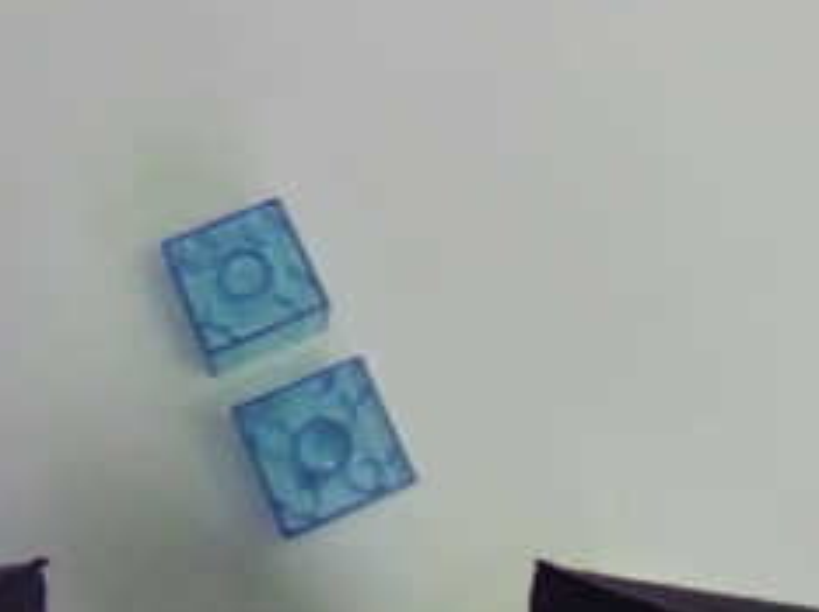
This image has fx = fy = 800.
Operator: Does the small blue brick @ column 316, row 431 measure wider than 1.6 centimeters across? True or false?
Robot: true
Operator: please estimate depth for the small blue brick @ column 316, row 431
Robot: 17.3 centimeters
